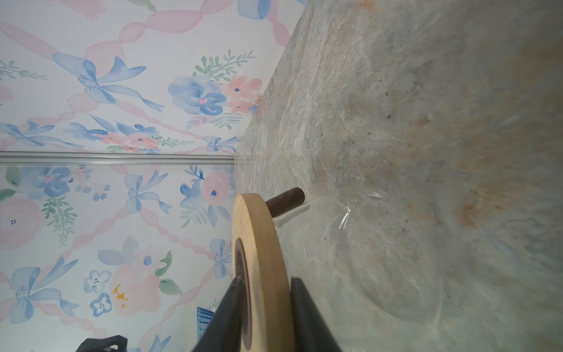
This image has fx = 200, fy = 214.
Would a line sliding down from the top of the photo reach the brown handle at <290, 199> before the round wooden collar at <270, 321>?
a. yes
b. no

a

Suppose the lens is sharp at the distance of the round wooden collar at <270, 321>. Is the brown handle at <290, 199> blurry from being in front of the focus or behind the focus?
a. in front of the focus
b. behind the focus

b

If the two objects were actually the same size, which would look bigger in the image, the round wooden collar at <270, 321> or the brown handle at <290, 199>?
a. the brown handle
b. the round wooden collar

b

